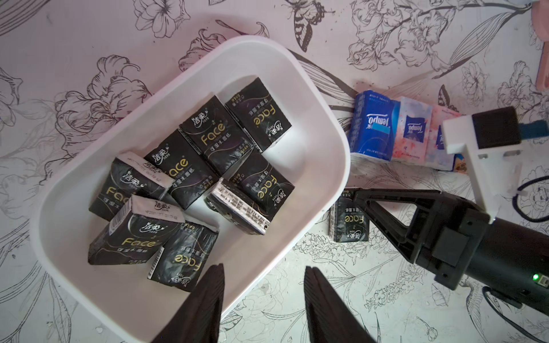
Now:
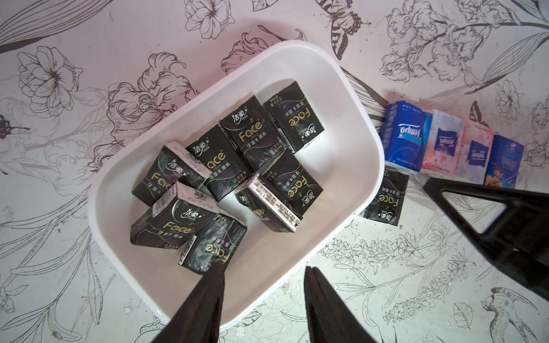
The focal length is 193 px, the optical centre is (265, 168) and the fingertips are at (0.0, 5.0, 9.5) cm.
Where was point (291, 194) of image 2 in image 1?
[261, 195]
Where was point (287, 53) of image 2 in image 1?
[241, 49]
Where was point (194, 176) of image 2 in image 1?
[153, 186]
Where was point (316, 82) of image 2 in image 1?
[277, 77]
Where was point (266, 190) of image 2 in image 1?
[232, 194]
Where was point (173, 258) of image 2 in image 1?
[142, 272]
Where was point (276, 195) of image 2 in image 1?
[243, 198]
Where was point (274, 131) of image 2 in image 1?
[239, 132]
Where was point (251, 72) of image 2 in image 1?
[205, 71]
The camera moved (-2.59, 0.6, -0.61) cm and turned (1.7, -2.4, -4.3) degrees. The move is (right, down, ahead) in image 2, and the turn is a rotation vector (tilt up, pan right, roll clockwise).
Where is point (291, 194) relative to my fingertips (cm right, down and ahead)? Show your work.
Match in image 1: (261, 195)
Lens distortion: small
Without the rotation = (261, 195) rotated by (-1.7, 2.4, 4.3) degrees = (267, 201)
Parallax in x = 267 − 291 = -24 px
Pixels from centre = 267 − 265 = 2 px
Depth = (focal length × move right − pixels from centre × move ahead) / parallax = (193 × (-2.59) − 2 × (-0.61)) / (-24) = (-499.87 − (-1.22)) / (-24) = -498.65 / (-24) = 20.8 cm
Right of the camera = (x − centre x) × depth / focal length = (291 − 265) × 20.8 / 193 = 2.8 cm
Down from the camera = (y − centre y) × depth / focal length = (194 − 168) × 20.8 / 193 = 2.8 cm
From the fingertips = (right, down, depth) − fingertips = (2.8, 2.8, 20.8) − (0.0, 5.0, 9.5) = (2.8, -2.2, 11.3) cm
If I closed now, would that point be between the fingertips? no
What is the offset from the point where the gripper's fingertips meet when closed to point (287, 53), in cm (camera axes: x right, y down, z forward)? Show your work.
Match in image 1: (241, 49)
Lens distortion: small
Without the rotation = (241, 49) rotated by (-1.7, 2.4, 4.3) degrees = (258, 56)
Parallax in x = 258 − 287 = -29 px
Pixels from centre = 258 − 265 = -7 px
Depth = (focal length × move right − pixels from centre × move ahead) / parallax = (193 × (-2.59) − (-7) × (-0.61)) / (-29) = (-499.87 − 4.27) / (-29) = -504.14 / (-29) = 17.4 cm
Right of the camera ≈ 2.0 cm
Down from the camera ≈ -9.8 cm
From the fingertips = (right, down, depth) − fingertips = (2.0, -9.8, 17.4) − (0.0, 5.0, 9.5) = (2.0, -14.8, 7.9) cm
If I closed now, would that point be between the fingertips? no
